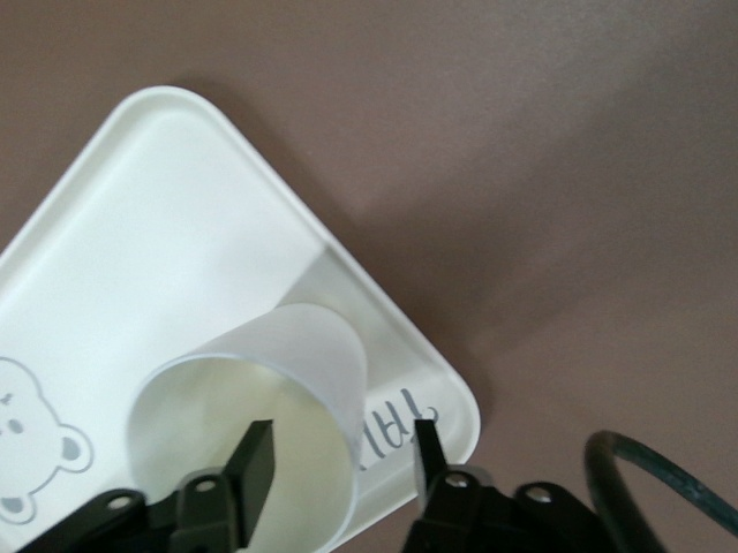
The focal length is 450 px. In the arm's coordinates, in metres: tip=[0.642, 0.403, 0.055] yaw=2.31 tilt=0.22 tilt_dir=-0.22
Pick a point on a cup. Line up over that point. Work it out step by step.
Cup: pixel (302, 351)
Going straight down, the gripper lands at: (367, 376)
Gap right in the picture ~ -0.012 m
Gap up in the picture ~ 0.036 m
Picture right, in the arm's axes = (cos(yaw), sin(yaw)) = (cos(2.31), sin(2.31)) = (-0.674, 0.739)
Picture up, in the arm's axes = (-sin(yaw), cos(yaw)) = (-0.739, -0.674)
Move = gap right * picture right + gap up * picture up = -0.012 * (-0.674, 0.739) + 0.036 * (-0.739, -0.674) = (-0.019, -0.033) m
Target = tip + move = (0.642, 0.403) + (-0.019, -0.033) = (0.623, 0.370) m
Length of the move = sqrt((-0.019)**2 + (-0.033)**2) = 0.038 m
Lined up already (within 0.02 m)? 0.038 >= 0.02, so no
